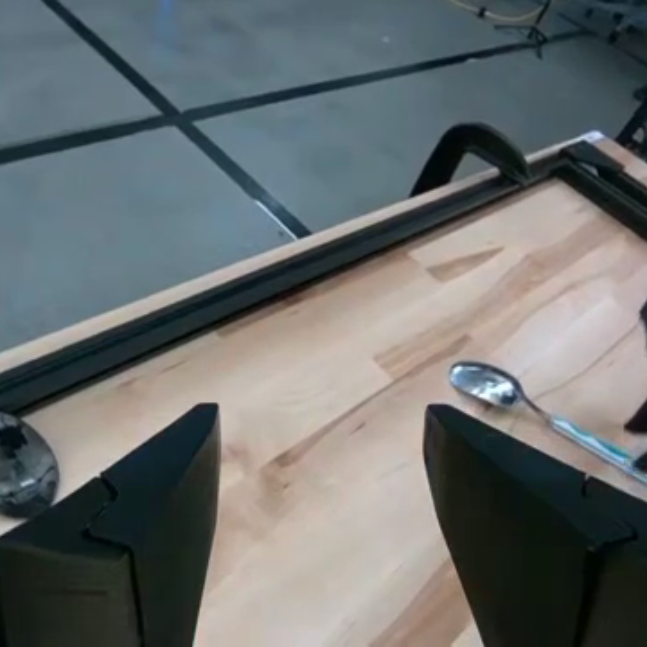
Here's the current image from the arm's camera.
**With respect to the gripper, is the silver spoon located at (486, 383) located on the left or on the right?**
From what I can see, right.

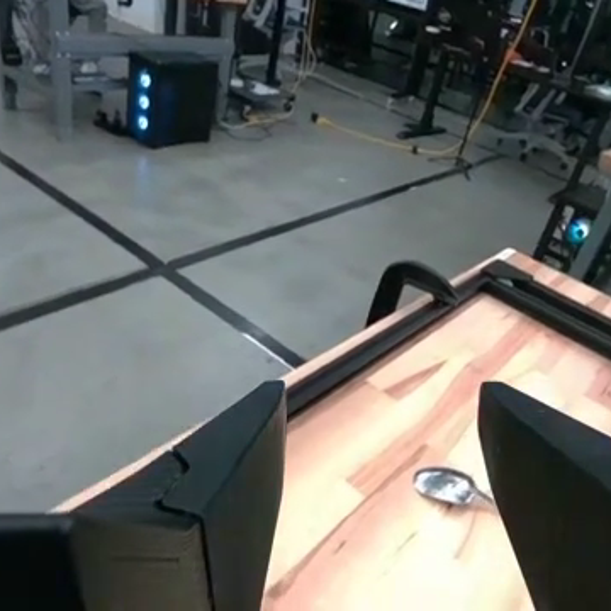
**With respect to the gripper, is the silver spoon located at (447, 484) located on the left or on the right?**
From what I can see, right.

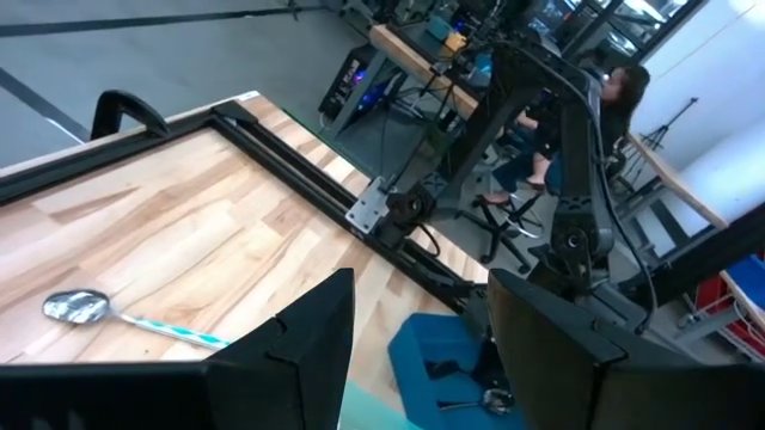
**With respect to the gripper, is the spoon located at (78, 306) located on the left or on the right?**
From what I can see, left.

